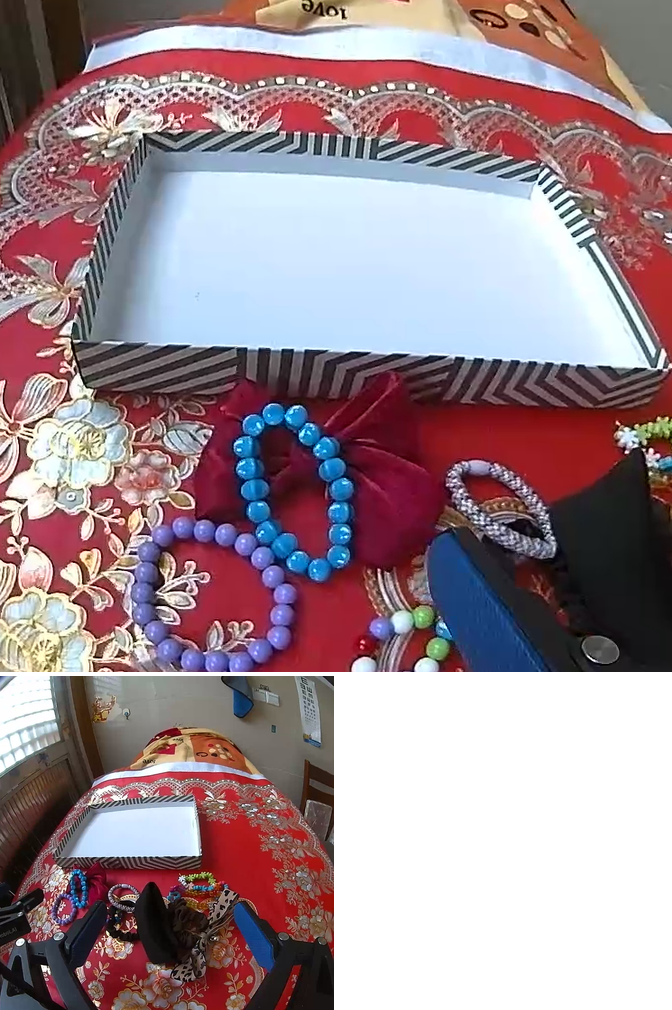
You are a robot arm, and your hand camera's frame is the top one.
Q1. Distance of the shallow black-and-white striped cardboard tray at pixel (393, 371) from the lens? Measure in centimetres. Return JSON.
A1. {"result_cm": 24.0}

Q2. Distance of the dark red velvet pouch at pixel (384, 507) from the lens? Measure in centimetres. Return JSON.
A2. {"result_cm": 22.3}

Q3. Distance of point (585, 32) from the lens? Measure in centimetres. Return JSON.
A3. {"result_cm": 69.2}

